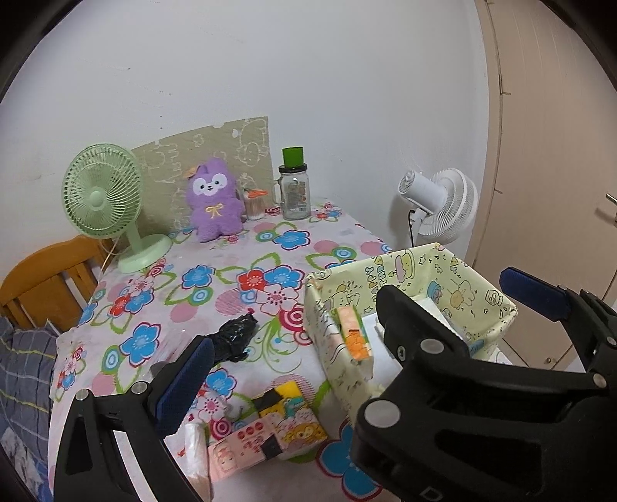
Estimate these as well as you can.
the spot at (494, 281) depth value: 1.004 m
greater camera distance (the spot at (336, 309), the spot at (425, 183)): The spot at (425, 183)
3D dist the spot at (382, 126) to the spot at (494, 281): 0.985 m
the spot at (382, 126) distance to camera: 0.683 m
